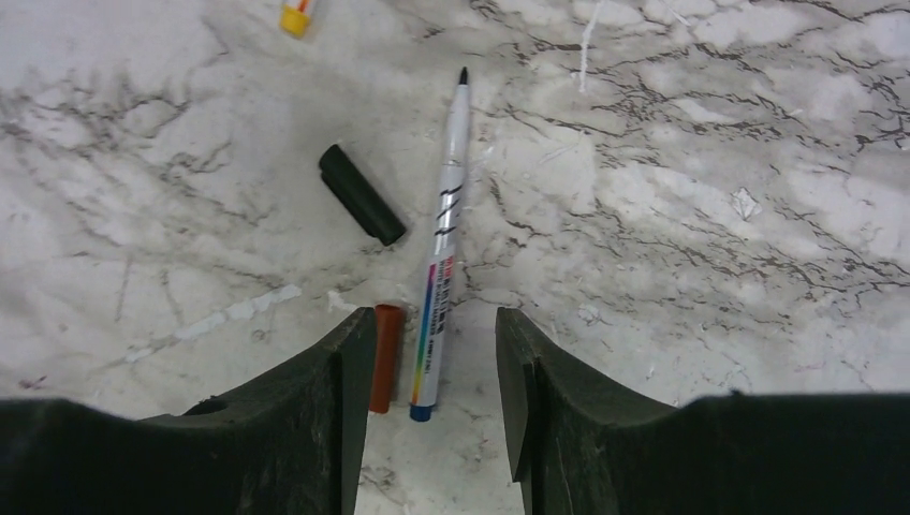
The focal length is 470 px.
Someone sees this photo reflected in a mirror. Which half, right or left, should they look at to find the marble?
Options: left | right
left
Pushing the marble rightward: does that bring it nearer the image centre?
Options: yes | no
no
